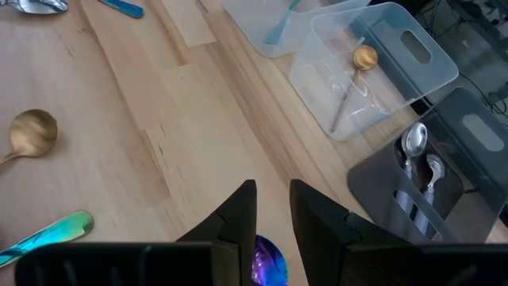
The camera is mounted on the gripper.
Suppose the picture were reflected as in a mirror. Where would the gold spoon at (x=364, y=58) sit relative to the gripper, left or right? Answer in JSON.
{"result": "left"}

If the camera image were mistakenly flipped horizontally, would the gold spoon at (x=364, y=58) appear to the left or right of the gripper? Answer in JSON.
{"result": "left"}

